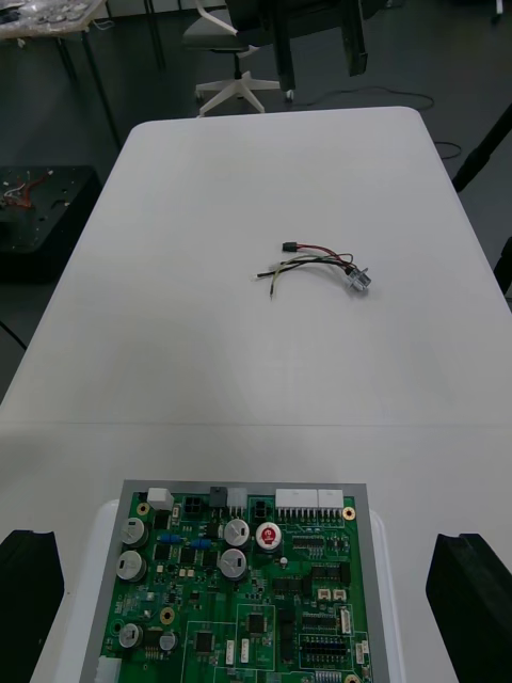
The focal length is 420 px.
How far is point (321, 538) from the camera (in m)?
0.298
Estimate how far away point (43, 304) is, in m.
1.742
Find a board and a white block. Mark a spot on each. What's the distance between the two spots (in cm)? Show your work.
Board: at (301, 593), depth ≈ 27.9 cm
White block: at (157, 498), depth ≈ 30.2 cm
Gap across the image ≈ 11.6 cm
Depth gap = 30.2 - 27.9 = 2.3 cm
Straight-line distance = √(gap across the image² + depth gap²) = √(11.6² + 2.3²) = 11.8 cm
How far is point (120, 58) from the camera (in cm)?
346.7
